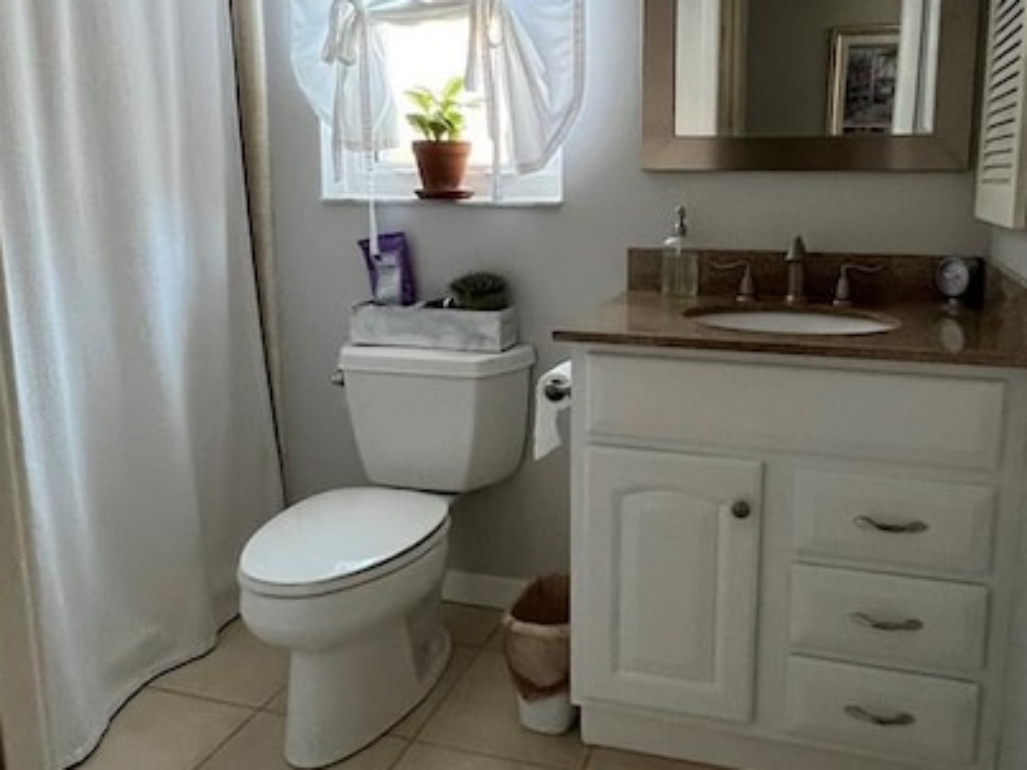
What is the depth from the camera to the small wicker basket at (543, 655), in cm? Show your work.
Edges: (535, 578), (544, 735)
Physical size parallel to the image plane ≈ 33.0 cm
Apparent size = √((544 - 535)² + (735 - 578)²) = 157 px
Focal length ≈ 820 px
Distance = focal length · physical size / apparent size = 820 · 33.0 / 157 = 172.4 cm
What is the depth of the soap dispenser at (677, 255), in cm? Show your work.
Edges: (681, 205), (681, 305)
Physical size parallel to the image plane ≈ 22.9 cm
Apparent size = 305 - 205 = 100 px
Distance = focal length · physical size / apparent size = 820 · 22.9 / 100 = 187.8 cm
